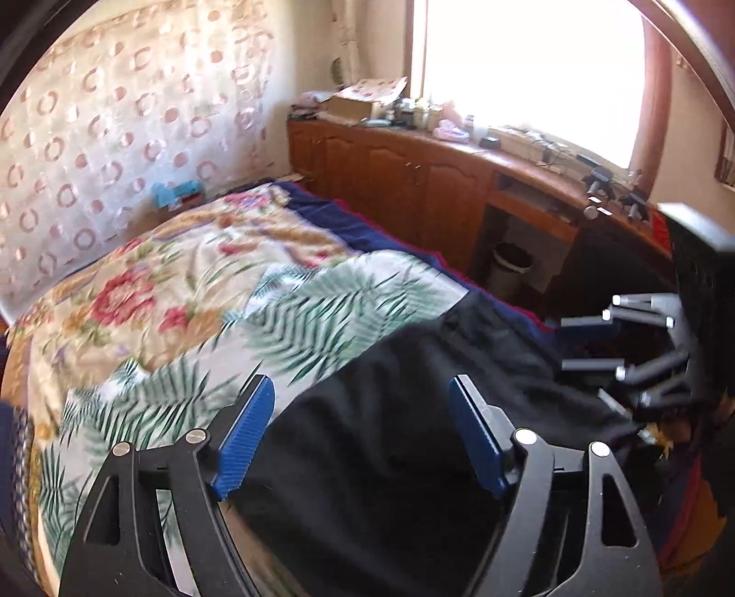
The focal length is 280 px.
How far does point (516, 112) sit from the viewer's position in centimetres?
102.1

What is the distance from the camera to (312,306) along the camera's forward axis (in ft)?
0.904

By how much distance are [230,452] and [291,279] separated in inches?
24.94

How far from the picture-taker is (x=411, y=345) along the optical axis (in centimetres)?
22.7

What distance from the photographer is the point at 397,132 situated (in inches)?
44.48

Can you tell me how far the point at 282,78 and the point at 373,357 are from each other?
6.389 feet

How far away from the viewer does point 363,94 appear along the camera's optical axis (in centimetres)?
126.8

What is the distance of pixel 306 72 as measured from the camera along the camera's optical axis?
1404 mm

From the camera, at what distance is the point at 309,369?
22.5 cm

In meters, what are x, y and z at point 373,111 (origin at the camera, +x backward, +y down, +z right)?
(-1.216, -1.023, 0.071)

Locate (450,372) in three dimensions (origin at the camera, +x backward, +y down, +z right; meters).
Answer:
(-0.203, 0.048, 0.068)

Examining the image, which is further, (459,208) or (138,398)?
(459,208)

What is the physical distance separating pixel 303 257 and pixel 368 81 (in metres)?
1.411

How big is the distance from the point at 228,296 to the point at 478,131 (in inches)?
51.65

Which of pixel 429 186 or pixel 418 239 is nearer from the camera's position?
pixel 429 186

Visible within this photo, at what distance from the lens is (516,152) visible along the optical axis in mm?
1057

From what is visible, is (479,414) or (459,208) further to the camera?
(459,208)
